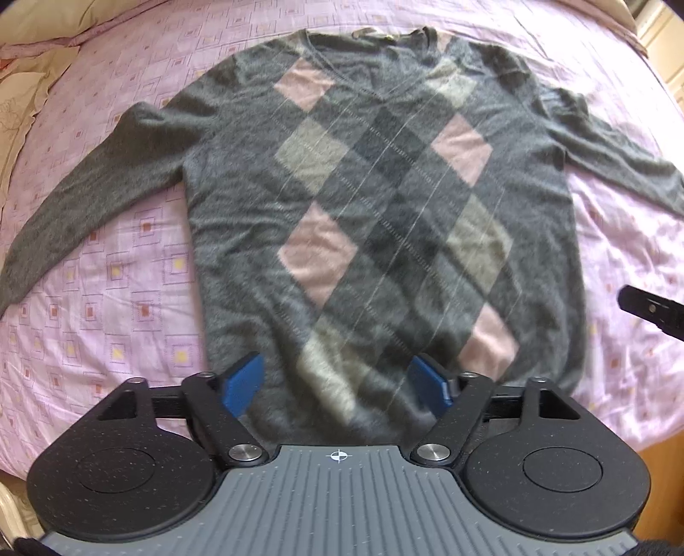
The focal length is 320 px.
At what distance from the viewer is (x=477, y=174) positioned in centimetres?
27.3

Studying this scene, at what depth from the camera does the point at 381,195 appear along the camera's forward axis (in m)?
0.269

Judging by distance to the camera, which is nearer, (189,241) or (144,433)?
(144,433)

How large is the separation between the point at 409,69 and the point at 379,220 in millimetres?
203

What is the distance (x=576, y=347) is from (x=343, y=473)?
0.294 m

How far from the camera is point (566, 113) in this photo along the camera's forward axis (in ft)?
0.934

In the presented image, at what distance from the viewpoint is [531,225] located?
0.865 feet

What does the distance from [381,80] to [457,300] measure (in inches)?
9.76

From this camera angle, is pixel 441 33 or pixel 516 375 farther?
pixel 441 33

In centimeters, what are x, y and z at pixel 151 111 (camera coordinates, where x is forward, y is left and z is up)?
(27.9, 21.4, 20.1)

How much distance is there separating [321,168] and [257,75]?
159 mm

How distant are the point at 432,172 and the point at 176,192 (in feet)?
0.813

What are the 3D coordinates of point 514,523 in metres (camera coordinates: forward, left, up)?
(0.037, -0.030, -0.041)

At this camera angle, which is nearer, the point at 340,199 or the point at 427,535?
the point at 427,535

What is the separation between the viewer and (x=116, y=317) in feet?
0.859

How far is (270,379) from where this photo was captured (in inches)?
9.64

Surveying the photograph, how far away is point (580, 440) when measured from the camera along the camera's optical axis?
54 millimetres

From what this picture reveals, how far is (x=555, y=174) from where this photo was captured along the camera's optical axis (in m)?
0.273

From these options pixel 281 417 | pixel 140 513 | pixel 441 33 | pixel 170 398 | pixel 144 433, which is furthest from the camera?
pixel 441 33

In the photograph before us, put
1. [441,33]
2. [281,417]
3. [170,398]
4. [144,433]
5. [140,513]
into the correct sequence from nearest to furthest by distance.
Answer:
[140,513]
[144,433]
[170,398]
[281,417]
[441,33]

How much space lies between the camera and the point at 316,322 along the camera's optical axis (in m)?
0.251

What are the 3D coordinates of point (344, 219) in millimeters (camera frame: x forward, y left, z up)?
(265, -5, 57)

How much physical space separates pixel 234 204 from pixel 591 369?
1.261 feet
